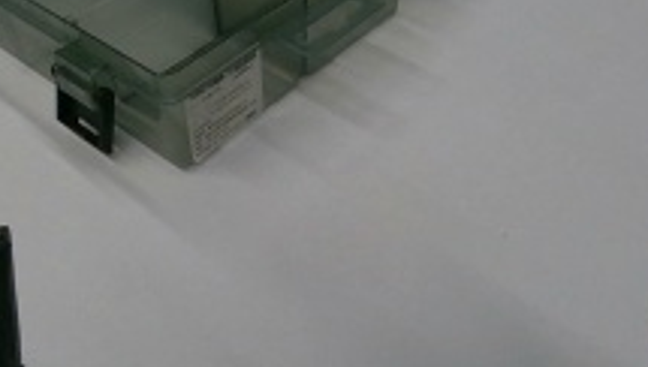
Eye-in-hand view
Prompt: If I drew a straight line from the spot at pixel x=242, y=335 to the spot at pixel x=580, y=61, how long would it be? Give it in cm. Reply in plain English.
Response: Roughly 17 cm in a straight line.

Prompt: Estimate how far from the lens the spot at pixel x=182, y=106 is. Give it in cm. Reply in plain English.
Response: I'd estimate 20 cm.

Prompt: Depth-wise, the spot at pixel x=55, y=326 or the spot at pixel x=580, y=61: which comes first? Reply in plain English.
Response: Going with the spot at pixel x=55, y=326.

Prompt: the depth at the spot at pixel x=85, y=284? Give it in cm. Reply in plain English.
Response: The camera is 19 cm from the spot at pixel x=85, y=284.

Prompt: Need depth of the spot at pixel x=134, y=275 from the camera. Give it in cm. Reply in plain English.
Response: I'd say 19 cm.

Prompt: Judge whether the spot at pixel x=103, y=269 lies more than 30 cm away from the camera. Write 1 for yes and 0 for no.
Response: 0

Prompt: Would you say the spot at pixel x=242, y=335 sits under 14 cm away from the camera? Write 1 for yes and 0 for no.
Response: 0

